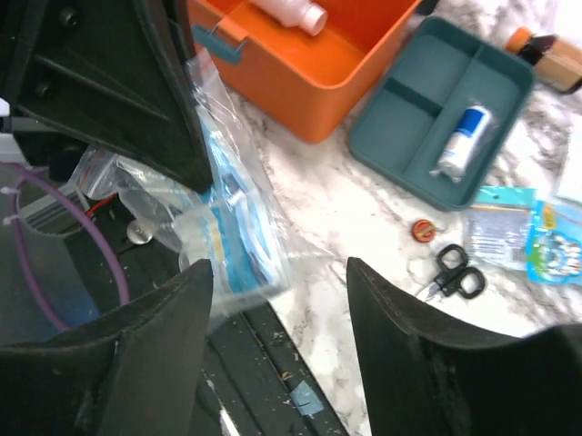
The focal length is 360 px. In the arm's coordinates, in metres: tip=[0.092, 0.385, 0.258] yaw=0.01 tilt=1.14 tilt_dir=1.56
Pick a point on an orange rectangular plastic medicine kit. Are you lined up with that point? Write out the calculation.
Orange rectangular plastic medicine kit: at (306, 79)
Going straight down, the gripper lands at: (279, 270)
Error right in the picture ≈ 0.022 m
Error up in the picture ≈ 0.173 m
Picture right, in the arm's axes = (cos(yaw), sin(yaw)) = (cos(0.01), sin(0.01)) = (1.000, 0.010)
Picture up, in the arm's axes = (-sin(yaw), cos(yaw)) = (-0.010, 1.000)
Move = error right × picture right + error up × picture up = 0.022 × (1.000, 0.010) + 0.173 × (-0.010, 1.000) = (0.020, 0.173) m
Target = tip + move = (0.092, 0.385) + (0.020, 0.173) = (0.112, 0.558) m
Distance to move = √(0.020² + 0.173²) = 0.174 m
Lined up (within 0.02 m)? 0.174 ≥ 0.02, so no
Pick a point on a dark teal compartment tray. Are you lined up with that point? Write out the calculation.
Dark teal compartment tray: at (447, 72)
Going straight down, the gripper lands at: (279, 270)
Error right in the picture ≈ 0.213 m
Error up in the picture ≈ 0.278 m
Picture right, in the arm's axes = (cos(yaw), sin(yaw)) = (cos(0.01), sin(0.01)) = (1.000, 0.010)
Picture up, in the arm's axes = (-sin(yaw), cos(yaw)) = (-0.010, 1.000)
Move = error right × picture right + error up × picture up = 0.213 × (1.000, 0.010) + 0.278 × (-0.010, 1.000) = (0.210, 0.280) m
Target = tip + move = (0.092, 0.385) + (0.210, 0.280) = (0.302, 0.665) m
Distance to move = √(0.210² + 0.280²) = 0.350 m
Lined up (within 0.02 m)? 0.350 ≥ 0.02, so no
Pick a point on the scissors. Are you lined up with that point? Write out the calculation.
Scissors: at (447, 282)
Going straight down, the gripper lands at: (279, 270)
Error right in the picture ≈ 0.180 m
Error up in the picture ≈ 0.015 m (measured parallel to the ground, though from here the point appears below the landing spot)
Picture right, in the arm's axes = (cos(yaw), sin(yaw)) = (cos(0.01), sin(0.01)) = (1.000, 0.010)
Picture up, in the arm's axes = (-sin(yaw), cos(yaw)) = (-0.010, 1.000)
Move = error right × picture right + error up × picture up = 0.180 × (1.000, 0.010) + 0.015 × (-0.010, 1.000) = (0.180, 0.017) m
Target = tip + move = (0.092, 0.385) + (0.180, 0.017) = (0.272, 0.402) m
Distance to move = √(0.180² + 0.017²) = 0.181 m
Lined up (within 0.02 m)? 0.181 ≥ 0.02, so no
